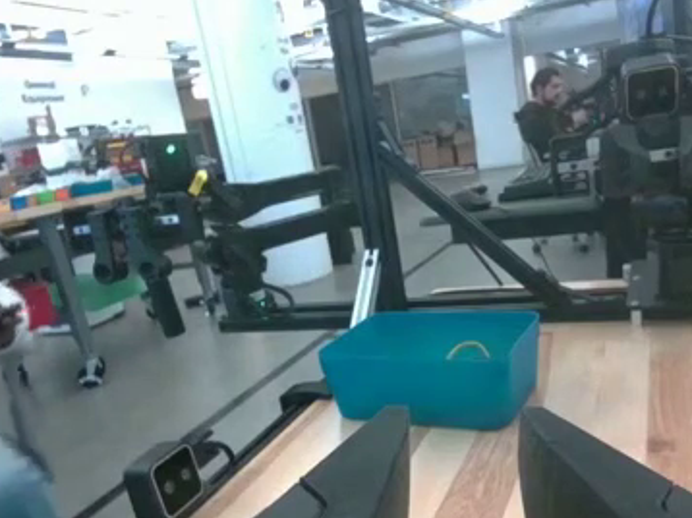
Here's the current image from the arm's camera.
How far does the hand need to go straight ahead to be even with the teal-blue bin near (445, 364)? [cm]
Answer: about 37.7 cm
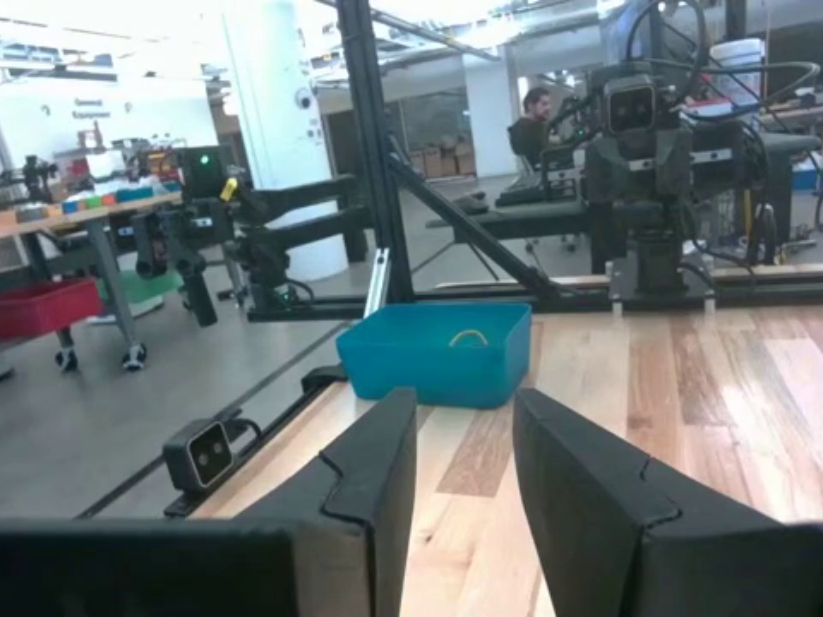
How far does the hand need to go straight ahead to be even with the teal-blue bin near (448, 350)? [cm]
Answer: about 37.6 cm
